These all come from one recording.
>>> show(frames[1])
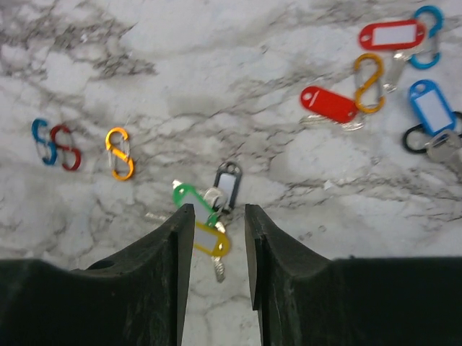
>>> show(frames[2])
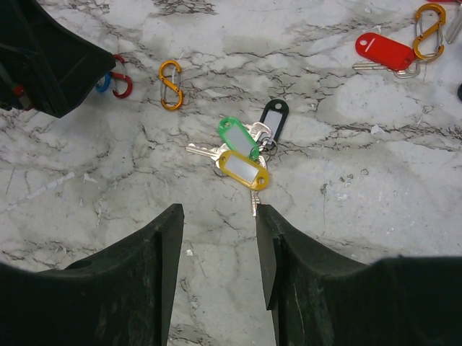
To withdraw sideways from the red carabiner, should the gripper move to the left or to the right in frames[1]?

right

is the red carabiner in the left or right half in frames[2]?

left

